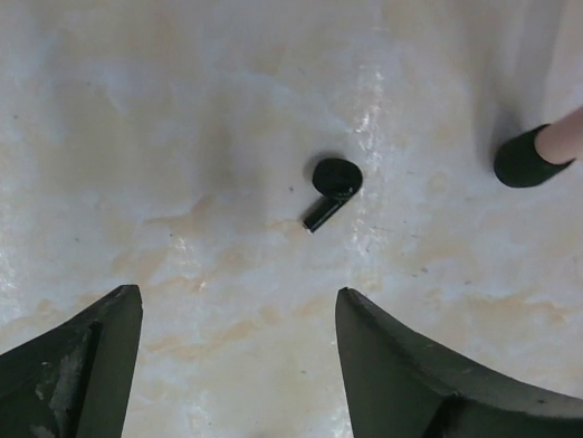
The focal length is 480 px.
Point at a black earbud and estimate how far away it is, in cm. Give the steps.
Pixel: (334, 189)
Endpoints: (311, 177), (341, 206)
Apparent size = √((341 - 311)² + (206 - 177)²) = 42 px
Physical size ≈ 1.6 cm
Depth = focal length × physical size / apparent size = 480 × 1.6 / 42 = 18.3 cm
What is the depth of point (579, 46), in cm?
17.4
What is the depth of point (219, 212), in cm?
18.9
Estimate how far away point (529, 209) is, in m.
0.20
